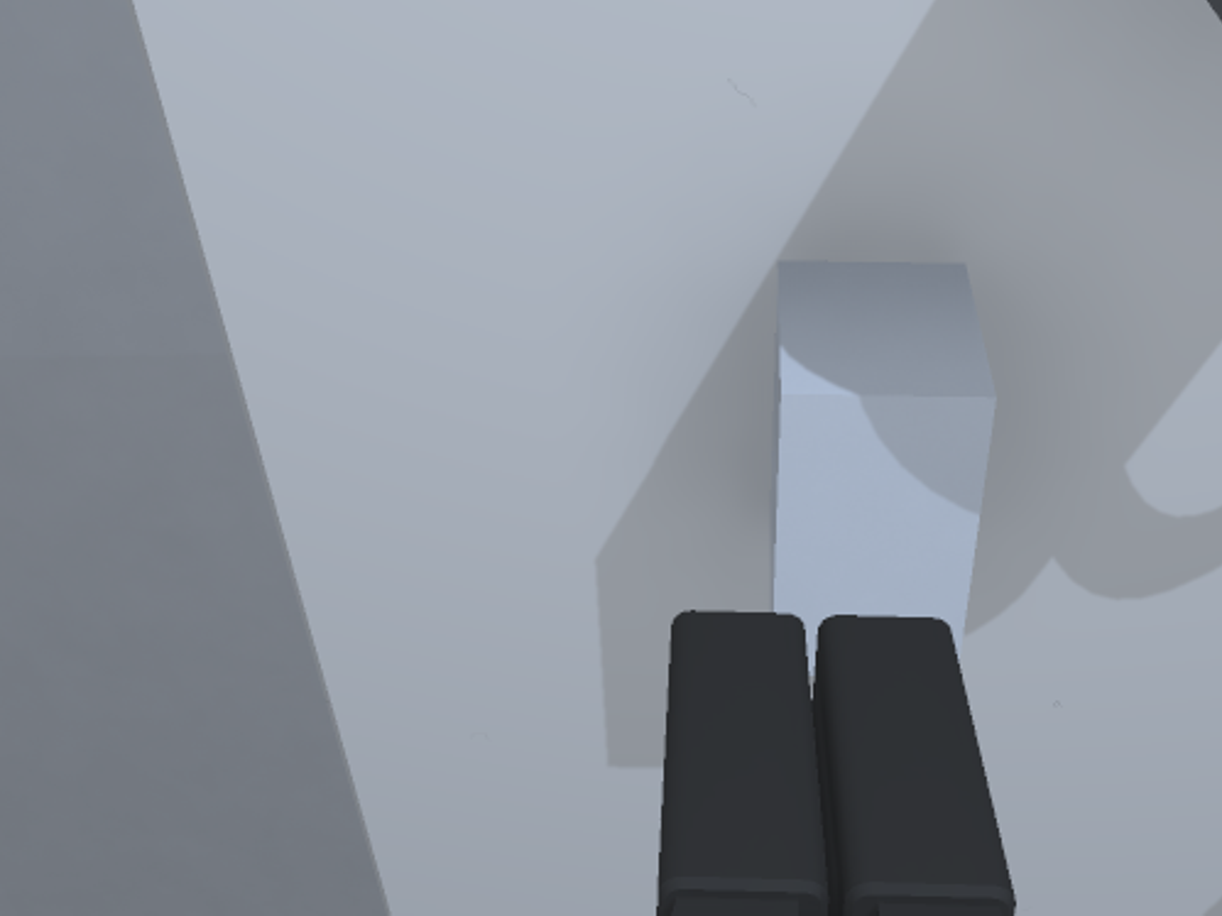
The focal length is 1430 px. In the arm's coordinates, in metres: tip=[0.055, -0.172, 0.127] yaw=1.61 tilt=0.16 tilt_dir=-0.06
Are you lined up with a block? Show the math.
Block: pixel (877, 442)
Going straight down, the gripper lands at: (782, 33)
Offset right in the image ≈ 0.016 m
Offset up in the image ≈ -0.050 m
Image right, in the arm's axes = (cos(yaw), sin(yaw)) = (cos(1.61), sin(1.61)) = (-0.039, 0.999)
Image up, in the arm's axes = (-sin(yaw), cos(yaw)) = (-0.999, -0.039)
Move = offset right * image right + offset up * image up = 0.016 * (-0.039, 0.999) + (-0.050) * (-0.999, -0.039) = (0.049, 0.018) m
New position = tip + move = (0.055, -0.172) + (0.049, 0.018) = (0.104, -0.154) m
Distance to move = sqrt(0.049^2 + 0.018^2) = 0.052 m
Lined up (within 0.02 m)? 0.052 >= 0.02, so no
